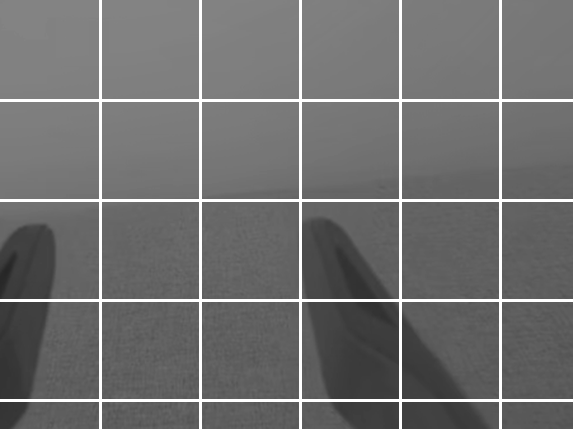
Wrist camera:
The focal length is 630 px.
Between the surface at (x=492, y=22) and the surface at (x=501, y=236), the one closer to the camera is the surface at (x=501, y=236).
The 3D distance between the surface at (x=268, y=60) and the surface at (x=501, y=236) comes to 30.1cm.
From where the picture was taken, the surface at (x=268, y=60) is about 59.8cm away.
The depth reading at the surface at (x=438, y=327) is 31.9cm.
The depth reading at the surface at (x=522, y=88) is 62.9cm.
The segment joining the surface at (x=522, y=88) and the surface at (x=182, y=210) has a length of 37.1cm.
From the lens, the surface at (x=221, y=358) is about 31.0cm away.
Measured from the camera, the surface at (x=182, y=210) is 45.5cm away.
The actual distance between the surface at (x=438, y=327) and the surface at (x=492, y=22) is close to 37.7cm.
